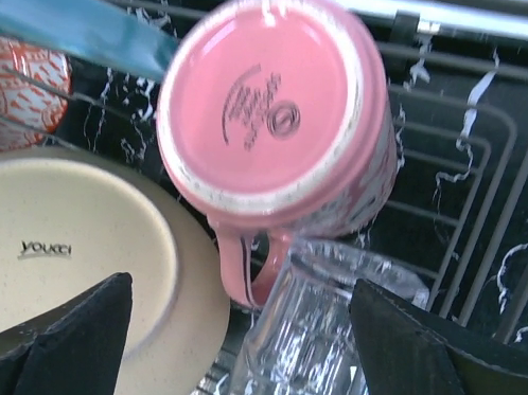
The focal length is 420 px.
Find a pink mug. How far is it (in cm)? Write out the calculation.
Pixel: (276, 137)
Opposite edges: (177, 187), (385, 84)
Span in the image = sqrt((385 - 177)^2 + (187 - 84)^2) = 232 px
Physical span ≈ 7.9 cm
Distance = focal length * physical span / span in the image = 420 * 7.9 / 232 = 14.3 cm
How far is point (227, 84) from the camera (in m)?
0.15
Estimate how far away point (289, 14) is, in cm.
14.0
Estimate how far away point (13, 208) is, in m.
0.22
